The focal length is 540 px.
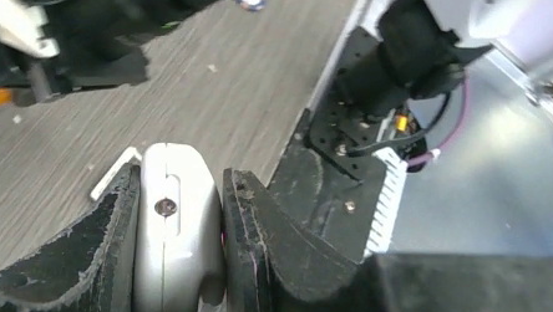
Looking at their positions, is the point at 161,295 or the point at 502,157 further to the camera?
the point at 502,157

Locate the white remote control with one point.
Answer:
(178, 239)

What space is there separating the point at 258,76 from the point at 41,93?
30.6 cm

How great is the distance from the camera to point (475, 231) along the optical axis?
0.609m

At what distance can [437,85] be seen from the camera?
0.492m

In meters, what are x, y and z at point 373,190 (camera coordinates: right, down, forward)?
(0.090, 0.032, 0.538)

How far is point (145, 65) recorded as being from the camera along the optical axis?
29.9cm

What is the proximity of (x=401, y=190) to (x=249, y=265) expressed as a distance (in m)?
0.494

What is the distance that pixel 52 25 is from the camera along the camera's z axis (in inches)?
9.23

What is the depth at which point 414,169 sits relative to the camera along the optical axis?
0.591 m

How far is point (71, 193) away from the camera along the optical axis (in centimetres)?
36.4

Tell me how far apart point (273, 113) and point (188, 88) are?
0.292 feet

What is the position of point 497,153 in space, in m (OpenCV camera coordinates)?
(0.266, -0.005, 0.700)

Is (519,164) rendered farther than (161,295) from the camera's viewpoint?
Yes

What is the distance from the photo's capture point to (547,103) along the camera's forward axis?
830mm

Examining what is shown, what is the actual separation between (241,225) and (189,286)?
0.021 meters

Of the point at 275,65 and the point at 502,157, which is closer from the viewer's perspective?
the point at 275,65

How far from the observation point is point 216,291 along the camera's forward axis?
0.383 ft
